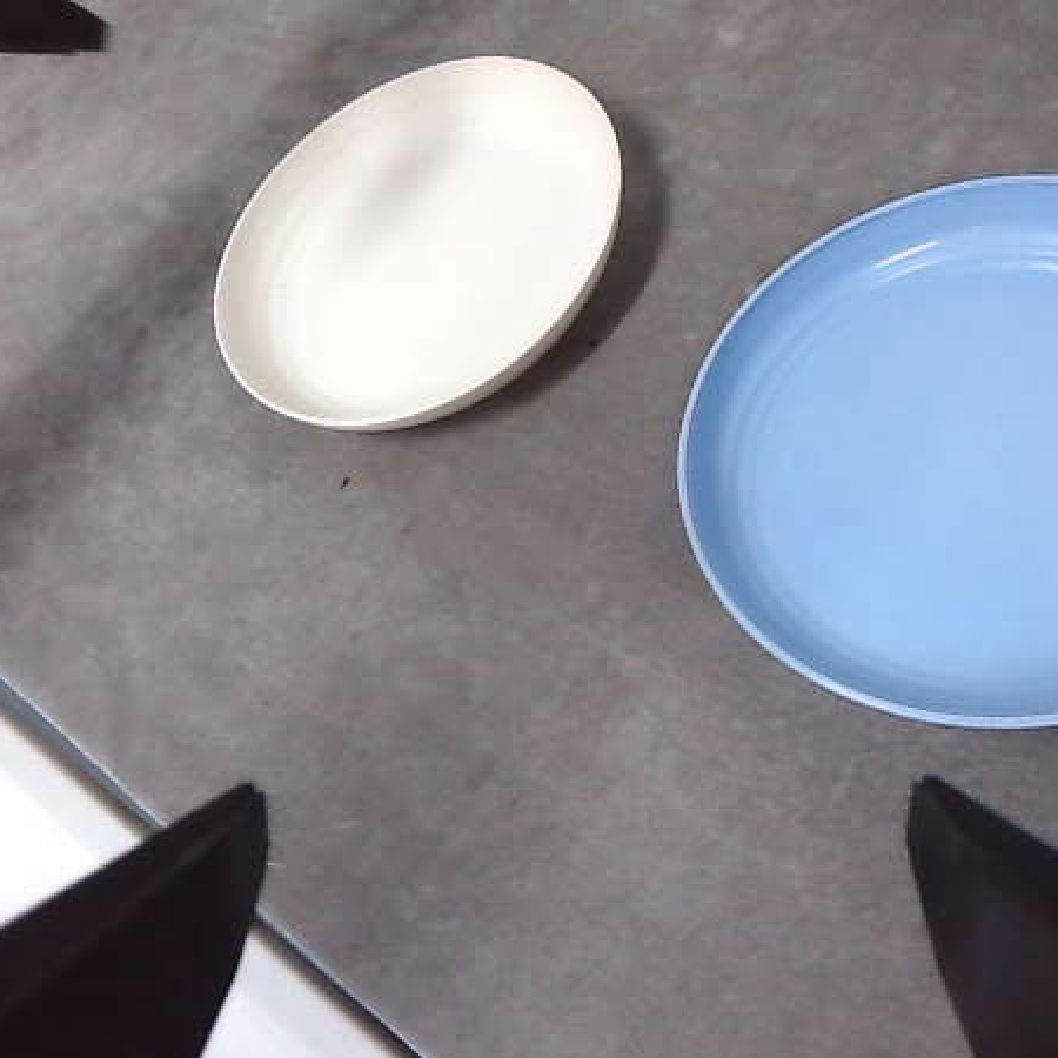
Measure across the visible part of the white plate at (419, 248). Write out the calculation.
True size ≈ 19.9 cm
Opposite edges: (264, 402), (582, 85)
Size in the image = √((582 − 264)² + (402 − 85)²) = 449 px
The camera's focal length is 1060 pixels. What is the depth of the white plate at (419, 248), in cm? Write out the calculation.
Distance = focal length × true size ÷ size in the image = 1060 × 19.9 ÷ 449 = 47.0 cm
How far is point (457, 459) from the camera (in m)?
0.439
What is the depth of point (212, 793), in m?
0.411
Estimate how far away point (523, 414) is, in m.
0.436
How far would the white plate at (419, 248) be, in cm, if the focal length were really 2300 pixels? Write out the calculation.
Distance = focal length × true size ÷ size in the image = 2300 × 19.9 ÷ 449 = 101.9 cm
